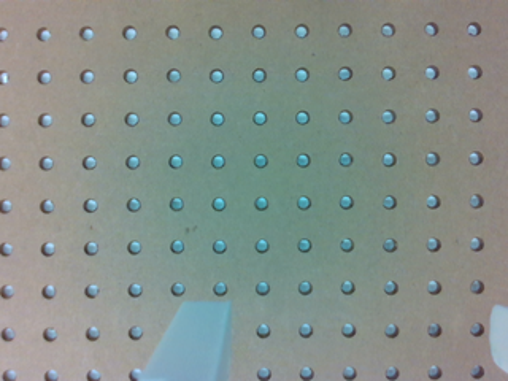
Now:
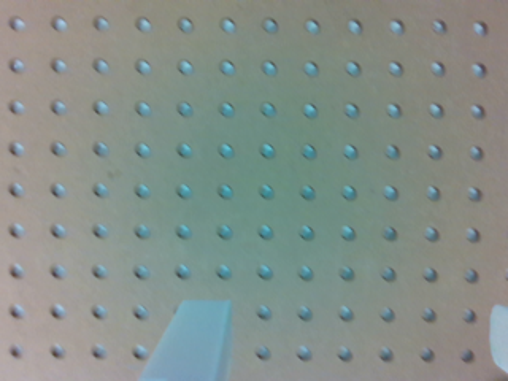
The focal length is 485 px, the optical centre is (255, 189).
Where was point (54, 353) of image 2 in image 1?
out of view
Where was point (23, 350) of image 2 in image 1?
out of view
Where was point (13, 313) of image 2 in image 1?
out of view
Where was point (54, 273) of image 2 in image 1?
out of view
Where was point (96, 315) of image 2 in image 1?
out of view
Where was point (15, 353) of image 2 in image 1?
out of view
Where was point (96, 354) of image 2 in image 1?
out of view
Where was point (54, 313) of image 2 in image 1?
out of view
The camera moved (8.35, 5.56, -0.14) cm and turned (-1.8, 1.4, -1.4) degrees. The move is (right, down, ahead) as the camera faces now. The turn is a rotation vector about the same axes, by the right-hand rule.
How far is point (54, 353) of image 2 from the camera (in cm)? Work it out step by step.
Same point in image 1: out of view, so can't triangulate
Estimated depth ≈ 28.9 cm
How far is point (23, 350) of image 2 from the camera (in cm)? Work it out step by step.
Same point in image 1: out of view, so can't triangulate
Estimated depth ≈ 28.8 cm
